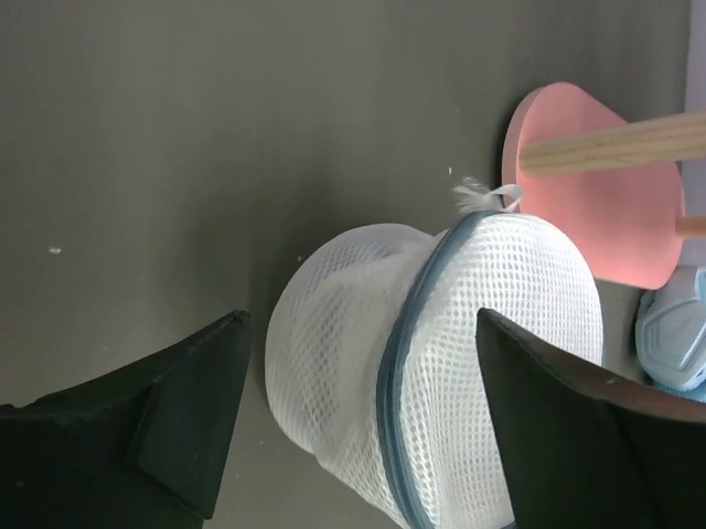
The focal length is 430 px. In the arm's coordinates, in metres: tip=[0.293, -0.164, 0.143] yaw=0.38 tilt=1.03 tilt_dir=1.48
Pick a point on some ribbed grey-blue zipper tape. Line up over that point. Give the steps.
Ribbed grey-blue zipper tape: pixel (388, 391)
Going straight down, the gripper lands at: (233, 299)
Offset right in the image ≈ 0.016 m
Offset up in the image ≈ -0.029 m
Image right, in the arm's axes = (cos(yaw), sin(yaw)) = (cos(0.38), sin(0.38)) = (0.929, 0.371)
Image up, in the arm's axes = (-sin(yaw), cos(yaw)) = (-0.371, 0.929)
Move = offset right · image right + offset up · image up = 0.016 · (0.929, 0.371) + (-0.029) · (-0.371, 0.929) = (0.026, -0.021) m
New position = tip + move = (0.293, -0.164) + (0.026, -0.021) = (0.319, -0.185) m
Distance to move = √(0.026² + (-0.021)²) = 0.033 m
Already lined up (within 0.02 m)? 0.033 ≥ 0.02, so no
